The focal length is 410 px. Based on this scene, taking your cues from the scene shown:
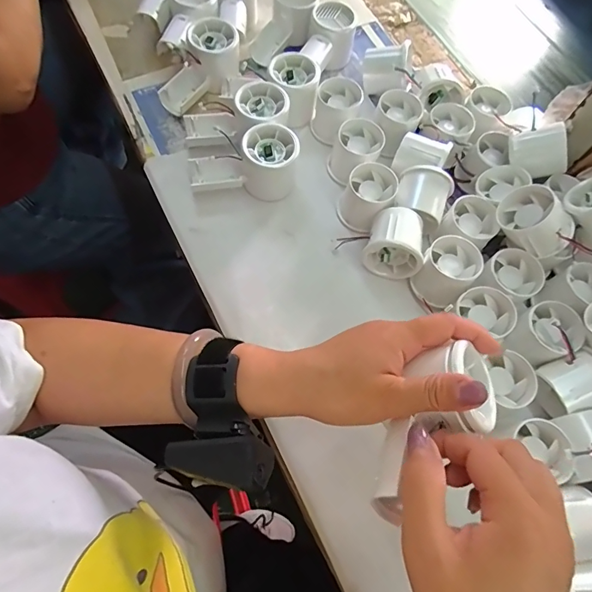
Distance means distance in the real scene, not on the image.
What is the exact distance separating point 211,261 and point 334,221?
0.139m

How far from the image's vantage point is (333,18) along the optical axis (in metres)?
0.510

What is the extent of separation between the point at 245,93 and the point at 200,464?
37.3 cm

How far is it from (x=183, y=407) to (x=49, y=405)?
10.0cm

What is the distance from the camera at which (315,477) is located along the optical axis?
350mm

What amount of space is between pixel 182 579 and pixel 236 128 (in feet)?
1.379

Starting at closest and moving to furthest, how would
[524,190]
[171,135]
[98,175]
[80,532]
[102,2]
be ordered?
1. [80,532]
2. [524,190]
3. [171,135]
4. [102,2]
5. [98,175]

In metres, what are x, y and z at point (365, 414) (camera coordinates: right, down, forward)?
(0.042, 0.070, 0.245)

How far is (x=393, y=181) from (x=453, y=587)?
0.348m

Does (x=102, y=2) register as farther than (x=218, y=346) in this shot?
Yes

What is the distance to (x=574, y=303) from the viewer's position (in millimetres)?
384

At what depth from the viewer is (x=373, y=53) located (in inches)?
18.98

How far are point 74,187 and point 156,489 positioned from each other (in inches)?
18.90

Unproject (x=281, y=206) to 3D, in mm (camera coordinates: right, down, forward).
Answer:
(-17, -99, 454)

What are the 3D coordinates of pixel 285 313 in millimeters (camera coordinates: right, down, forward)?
(-10, 18, 408)

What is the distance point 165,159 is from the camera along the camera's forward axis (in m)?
0.465

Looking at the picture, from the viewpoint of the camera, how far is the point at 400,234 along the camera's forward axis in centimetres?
39.2

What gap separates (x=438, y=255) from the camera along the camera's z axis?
40.2 centimetres

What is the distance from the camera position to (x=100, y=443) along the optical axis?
0.450 metres

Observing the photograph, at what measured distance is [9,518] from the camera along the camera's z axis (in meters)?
0.197

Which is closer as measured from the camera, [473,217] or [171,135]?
[473,217]

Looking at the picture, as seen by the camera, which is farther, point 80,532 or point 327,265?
point 327,265

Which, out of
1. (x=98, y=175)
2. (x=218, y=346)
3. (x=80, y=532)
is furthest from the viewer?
(x=98, y=175)
